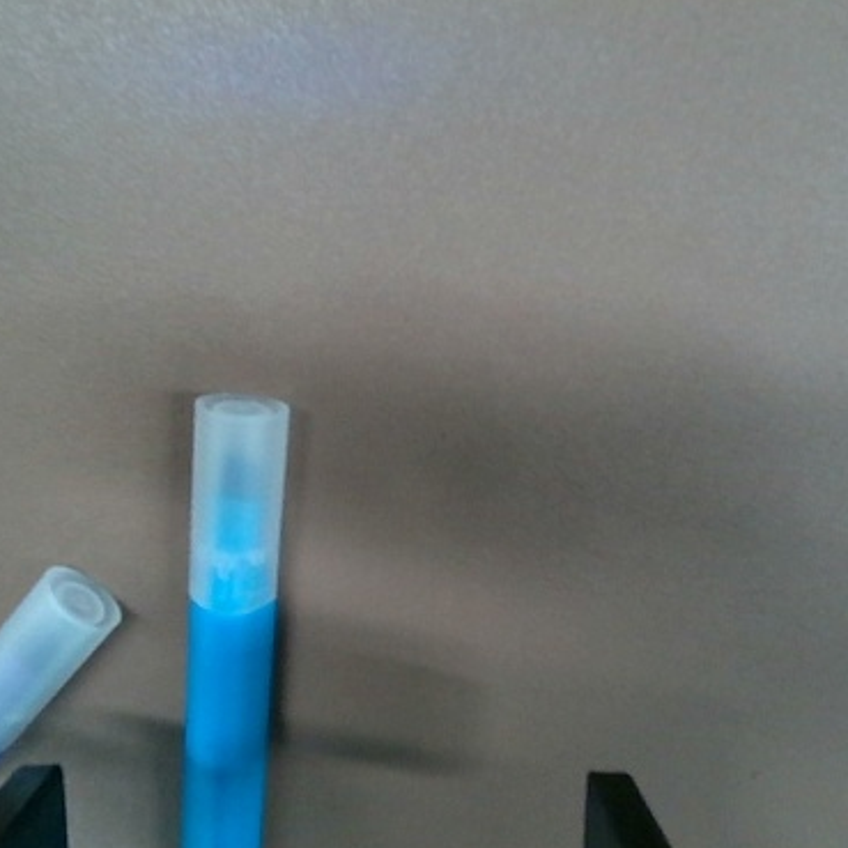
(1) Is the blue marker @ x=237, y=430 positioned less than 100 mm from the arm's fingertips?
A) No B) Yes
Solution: B) Yes
